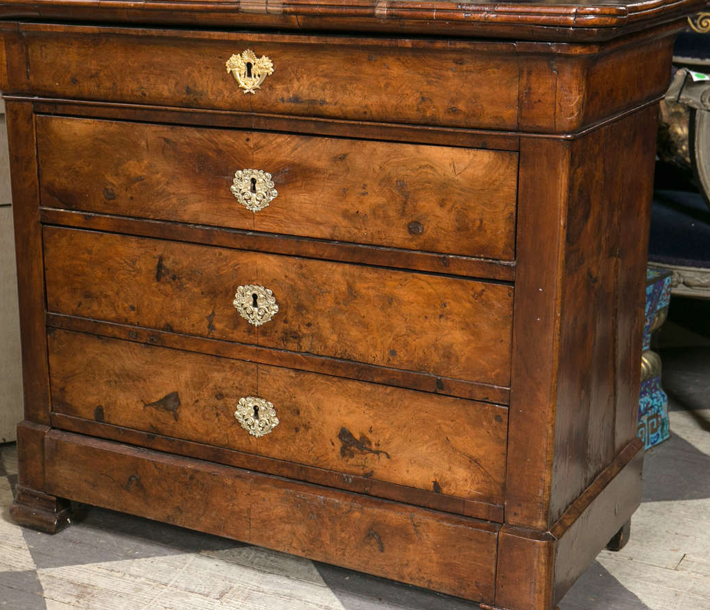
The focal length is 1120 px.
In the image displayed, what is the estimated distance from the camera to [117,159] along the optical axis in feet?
6.43

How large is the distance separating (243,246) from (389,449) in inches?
16.4

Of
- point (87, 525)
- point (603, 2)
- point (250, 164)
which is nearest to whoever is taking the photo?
point (603, 2)

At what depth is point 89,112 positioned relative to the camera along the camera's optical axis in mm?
1965

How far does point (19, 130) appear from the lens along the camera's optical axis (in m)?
2.05

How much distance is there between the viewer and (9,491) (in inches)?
93.4

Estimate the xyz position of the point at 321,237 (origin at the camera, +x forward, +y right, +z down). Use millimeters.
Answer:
(1809, -54, -109)

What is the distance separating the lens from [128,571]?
2045mm

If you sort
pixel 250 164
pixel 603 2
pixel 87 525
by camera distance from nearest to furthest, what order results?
pixel 603 2
pixel 250 164
pixel 87 525

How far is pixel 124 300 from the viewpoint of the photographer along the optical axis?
6.62 ft

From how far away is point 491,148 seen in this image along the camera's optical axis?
164 centimetres

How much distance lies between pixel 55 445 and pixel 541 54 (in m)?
1.19

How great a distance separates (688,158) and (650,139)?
0.65 metres

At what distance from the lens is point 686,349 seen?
131 inches

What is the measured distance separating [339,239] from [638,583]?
0.85m

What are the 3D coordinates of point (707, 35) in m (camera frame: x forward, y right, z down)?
(2.80, 0.88, -0.67)

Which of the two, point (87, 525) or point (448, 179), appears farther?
point (87, 525)

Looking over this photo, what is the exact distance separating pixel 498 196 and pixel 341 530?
636 millimetres

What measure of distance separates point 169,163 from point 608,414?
2.88 ft

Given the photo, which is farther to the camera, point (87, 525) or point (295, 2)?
point (87, 525)

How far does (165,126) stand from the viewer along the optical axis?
190 cm

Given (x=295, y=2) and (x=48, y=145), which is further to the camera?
(x=48, y=145)

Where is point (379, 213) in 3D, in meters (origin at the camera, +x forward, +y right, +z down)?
(1.75, 0.04, -0.14)
